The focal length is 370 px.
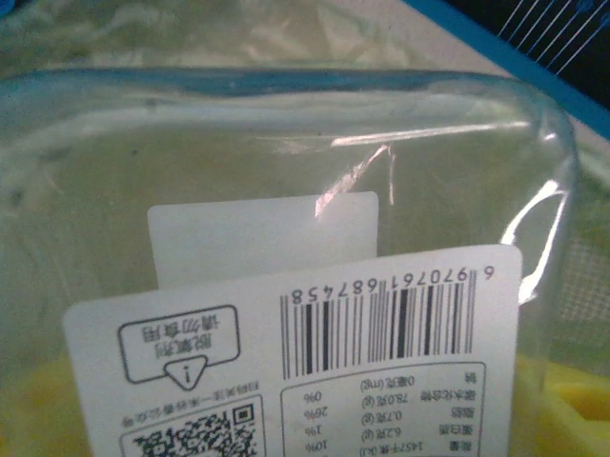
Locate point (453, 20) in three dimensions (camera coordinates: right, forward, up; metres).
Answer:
(0.250, 0.620, 0.351)

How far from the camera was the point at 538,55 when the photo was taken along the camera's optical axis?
0.582 meters

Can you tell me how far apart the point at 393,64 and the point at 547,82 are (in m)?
0.587

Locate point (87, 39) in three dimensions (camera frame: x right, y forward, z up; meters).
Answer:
(-0.062, 0.105, 0.054)

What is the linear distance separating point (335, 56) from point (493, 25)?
0.611 meters

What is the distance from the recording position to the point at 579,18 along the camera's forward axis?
0.518m

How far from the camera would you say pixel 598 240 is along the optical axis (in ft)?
0.465

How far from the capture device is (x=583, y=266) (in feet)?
0.489

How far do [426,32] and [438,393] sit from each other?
2.095 ft

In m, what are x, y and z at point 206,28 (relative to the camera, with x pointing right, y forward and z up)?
(-0.032, 0.120, 0.065)

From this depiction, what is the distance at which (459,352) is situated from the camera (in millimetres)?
59

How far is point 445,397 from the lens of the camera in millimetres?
59

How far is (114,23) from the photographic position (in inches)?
4.22

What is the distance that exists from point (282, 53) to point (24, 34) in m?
0.075

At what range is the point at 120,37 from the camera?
110mm

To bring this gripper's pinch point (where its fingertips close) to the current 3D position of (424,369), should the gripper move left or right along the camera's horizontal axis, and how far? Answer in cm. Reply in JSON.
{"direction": "right", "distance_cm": 1.8}

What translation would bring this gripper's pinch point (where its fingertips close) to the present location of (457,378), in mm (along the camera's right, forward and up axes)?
(23, -34, 10)

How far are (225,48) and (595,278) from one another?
0.549 ft

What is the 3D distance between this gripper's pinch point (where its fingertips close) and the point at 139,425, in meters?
0.048

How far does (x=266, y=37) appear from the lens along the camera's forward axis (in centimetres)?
12.7
